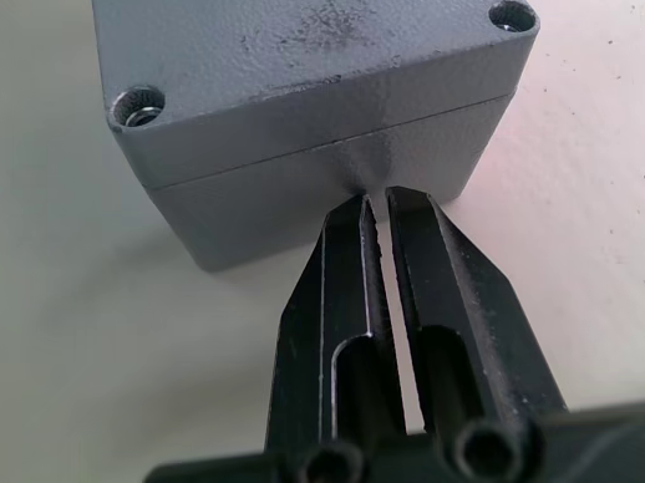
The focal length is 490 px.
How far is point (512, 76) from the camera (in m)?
0.082
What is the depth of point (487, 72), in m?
0.079
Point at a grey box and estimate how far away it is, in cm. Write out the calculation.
Pixel: (311, 46)
Opposite edges: (103, 82), (536, 30)
Apparent size = √((536 - 103)² + (82 - 30)²) = 436 px
Real size ≈ 6.5 cm
Depth = focal length × real size / apparent size = 490 × 6.5 / 436 = 7.3 cm
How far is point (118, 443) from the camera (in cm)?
8.7
